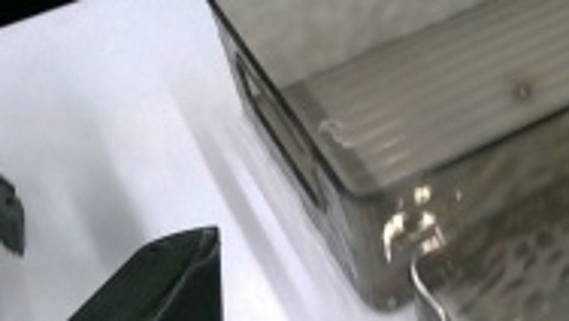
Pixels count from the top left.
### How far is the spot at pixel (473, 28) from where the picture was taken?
It's roughly 14.6 inches from the lens.

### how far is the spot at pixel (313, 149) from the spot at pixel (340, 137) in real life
Approximately 4.3 inches.

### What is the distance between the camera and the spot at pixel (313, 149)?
9.0 inches.

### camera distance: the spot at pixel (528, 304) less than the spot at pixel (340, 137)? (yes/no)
Yes.

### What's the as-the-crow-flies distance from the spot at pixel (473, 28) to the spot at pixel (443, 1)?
Best guess: 0.9 inches.

